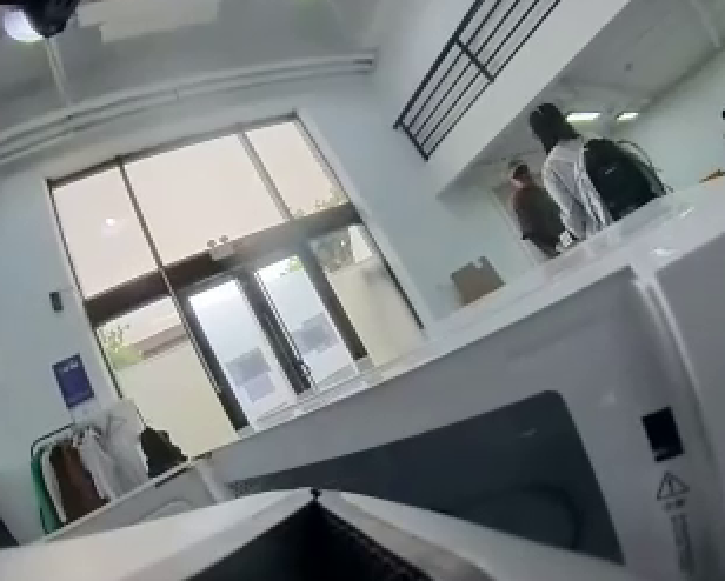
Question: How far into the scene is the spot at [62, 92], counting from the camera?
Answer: Approximately 2.89 m.

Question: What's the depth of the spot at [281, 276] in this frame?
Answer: Approximately 4.00 m.

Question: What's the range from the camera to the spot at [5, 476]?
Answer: About 1.95 m.

